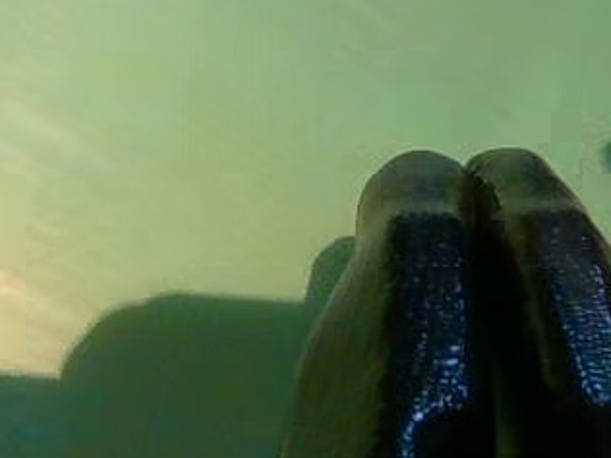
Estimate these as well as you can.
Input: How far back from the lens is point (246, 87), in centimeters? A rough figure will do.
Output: 13
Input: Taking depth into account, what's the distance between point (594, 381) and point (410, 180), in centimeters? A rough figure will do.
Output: 3
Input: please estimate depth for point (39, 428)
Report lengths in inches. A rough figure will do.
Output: 4
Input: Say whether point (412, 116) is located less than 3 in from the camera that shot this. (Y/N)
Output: N.
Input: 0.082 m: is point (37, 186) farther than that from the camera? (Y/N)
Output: Y.
